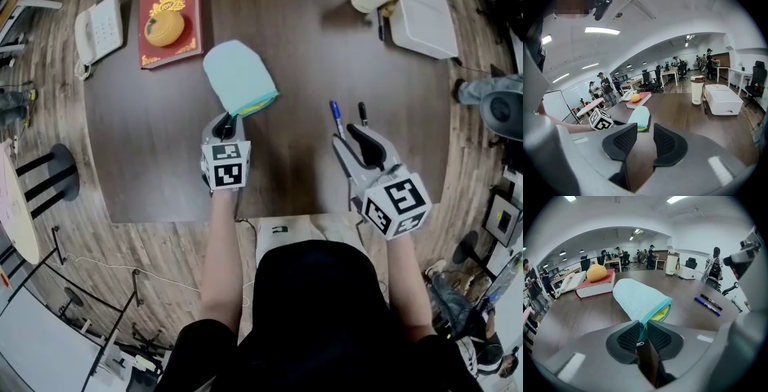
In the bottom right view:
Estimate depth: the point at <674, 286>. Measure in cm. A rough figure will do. ~30 centimetres
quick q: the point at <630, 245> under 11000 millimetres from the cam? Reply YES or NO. YES
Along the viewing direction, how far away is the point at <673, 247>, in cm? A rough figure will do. ~238 centimetres
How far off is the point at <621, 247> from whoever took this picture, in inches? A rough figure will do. ~168 inches
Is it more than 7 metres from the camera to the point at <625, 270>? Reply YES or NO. NO
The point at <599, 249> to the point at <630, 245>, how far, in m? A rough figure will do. ~2.83 metres
